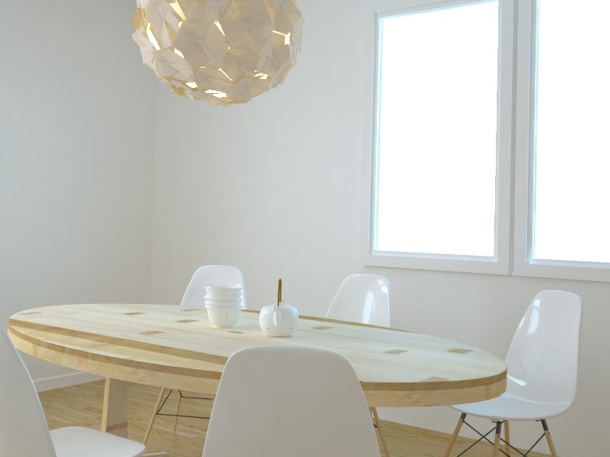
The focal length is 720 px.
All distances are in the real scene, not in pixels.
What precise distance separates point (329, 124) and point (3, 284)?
2.26 m

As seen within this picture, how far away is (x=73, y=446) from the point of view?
2237 millimetres

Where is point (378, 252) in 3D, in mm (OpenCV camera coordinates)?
(436, 139, 4264)

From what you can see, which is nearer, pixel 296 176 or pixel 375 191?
pixel 375 191

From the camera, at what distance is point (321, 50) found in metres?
4.56

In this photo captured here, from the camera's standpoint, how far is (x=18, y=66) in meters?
4.55

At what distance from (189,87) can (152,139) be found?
9.59 ft

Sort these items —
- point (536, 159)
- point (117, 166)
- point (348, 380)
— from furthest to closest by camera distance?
point (117, 166), point (536, 159), point (348, 380)

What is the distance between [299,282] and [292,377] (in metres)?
3.15

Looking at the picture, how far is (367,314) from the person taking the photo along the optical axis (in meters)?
3.52

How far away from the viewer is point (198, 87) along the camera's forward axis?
2.61 metres

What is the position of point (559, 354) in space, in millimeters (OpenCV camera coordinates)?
(998, 494, 2830)

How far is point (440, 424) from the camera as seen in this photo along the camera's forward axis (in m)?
4.05

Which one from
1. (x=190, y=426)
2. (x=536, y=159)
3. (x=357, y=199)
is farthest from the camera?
(x=357, y=199)

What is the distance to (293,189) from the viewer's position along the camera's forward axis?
15.4ft

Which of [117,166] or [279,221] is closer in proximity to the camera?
[279,221]

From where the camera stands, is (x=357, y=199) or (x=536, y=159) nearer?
(x=536, y=159)

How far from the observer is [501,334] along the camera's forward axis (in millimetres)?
3843

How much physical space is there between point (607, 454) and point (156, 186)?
3522mm

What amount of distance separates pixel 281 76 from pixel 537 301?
1.41 m

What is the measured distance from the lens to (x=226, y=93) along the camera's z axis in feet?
8.68

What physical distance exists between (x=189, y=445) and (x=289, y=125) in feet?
6.84

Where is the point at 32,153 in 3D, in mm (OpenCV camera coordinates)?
(-1751, -483, 4654)
